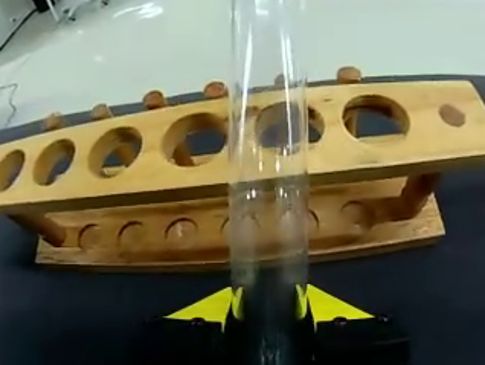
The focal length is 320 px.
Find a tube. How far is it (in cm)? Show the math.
Location: (270, 113)
Opposite edges: (229, 231), (307, 231)
Size in the image = 307 − 229 = 78 px
Real size ≈ 2.2 cm
Distance = focal length × real size / size in the image = 320 × 2.2 / 78 = 9.0 cm
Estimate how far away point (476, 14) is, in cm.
173.2
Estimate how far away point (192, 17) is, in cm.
181.9
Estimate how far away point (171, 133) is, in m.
0.106
